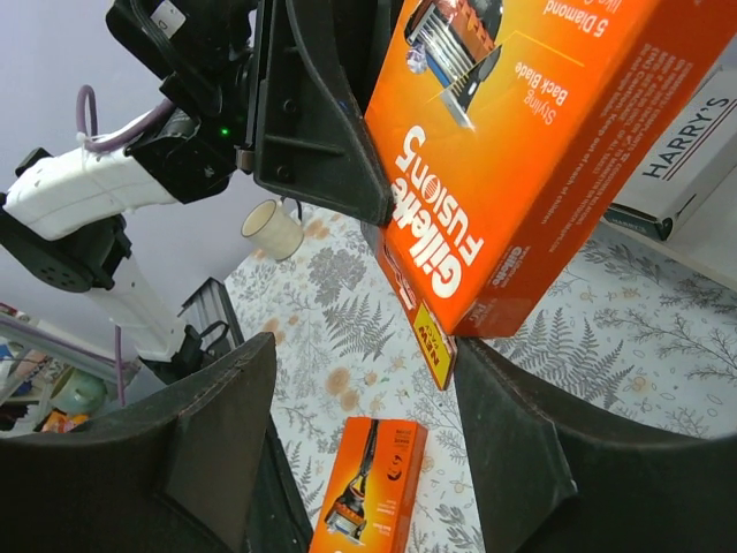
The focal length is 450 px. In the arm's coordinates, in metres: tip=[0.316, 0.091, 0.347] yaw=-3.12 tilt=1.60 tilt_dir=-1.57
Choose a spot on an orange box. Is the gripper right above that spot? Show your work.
Orange box: at (372, 489)
Spot straight below the gripper: (600, 541)
Error right in the image ≈ -0.203 m
Error up in the image ≈ 0.070 m
Image right, in the arm's axes = (cos(yaw), sin(yaw)) = (cos(-3.12), sin(-3.12)) = (-1.000, -0.022)
Image up, in the arm's axes = (-sin(yaw), cos(yaw)) = (0.022, -1.000)
Move = error right * image right + error up * image up = -0.203 * (-1.000, -0.022) + 0.070 * (0.022, -1.000) = (0.205, -0.066) m
Target = tip + move = (0.316, 0.091) + (0.205, -0.066) = (0.521, 0.025) m
Length of the move = sqrt(0.205^2 + (-0.066)^2) = 0.215 m
Lined up (within 0.02 m)? 0.215 >= 0.02, so no
